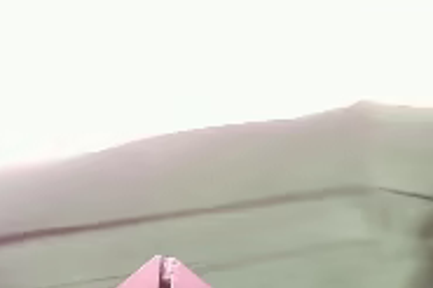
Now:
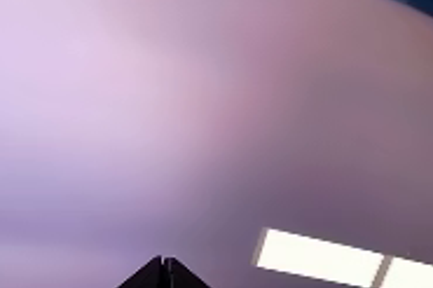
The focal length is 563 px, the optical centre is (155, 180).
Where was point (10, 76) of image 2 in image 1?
out of view
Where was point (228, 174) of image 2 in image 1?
out of view
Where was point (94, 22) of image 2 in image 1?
out of view
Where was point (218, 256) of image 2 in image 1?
out of view
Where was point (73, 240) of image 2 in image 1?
out of view
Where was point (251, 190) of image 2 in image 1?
out of view
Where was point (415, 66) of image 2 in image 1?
out of view
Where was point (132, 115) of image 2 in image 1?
out of view
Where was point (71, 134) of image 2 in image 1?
out of view
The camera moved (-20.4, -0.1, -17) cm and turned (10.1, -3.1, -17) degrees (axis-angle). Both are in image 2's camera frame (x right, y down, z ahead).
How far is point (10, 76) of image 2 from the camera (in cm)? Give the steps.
Match in image 1: out of view, so can't triangulate
Depth by eye: about 36.2 cm
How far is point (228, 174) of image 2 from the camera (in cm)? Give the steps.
Match in image 1: out of view, so can't triangulate
Depth by eye: about 43.2 cm
